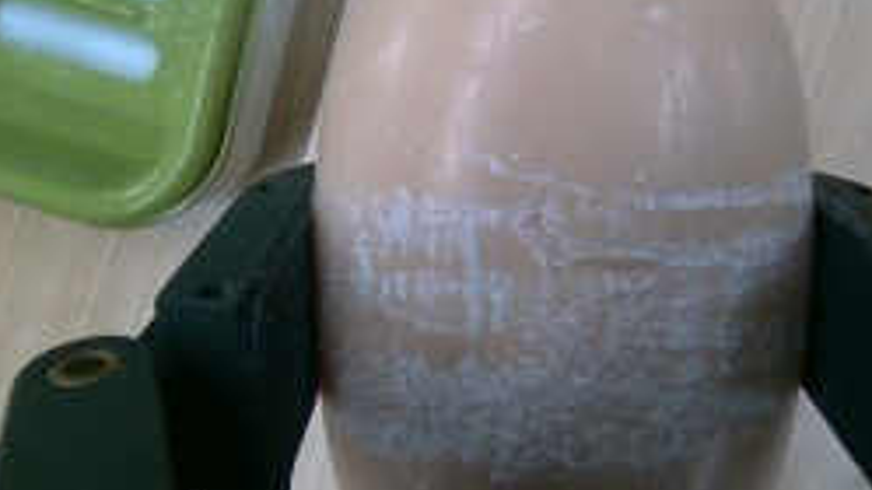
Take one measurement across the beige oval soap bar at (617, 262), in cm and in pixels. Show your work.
True size ≈ 4.8 cm
Edge pixels: (320, 262), (807, 262)
Size in pixels = 807 - 320 = 487 px
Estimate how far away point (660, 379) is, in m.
0.069
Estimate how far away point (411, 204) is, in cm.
6.6
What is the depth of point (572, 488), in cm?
7.1
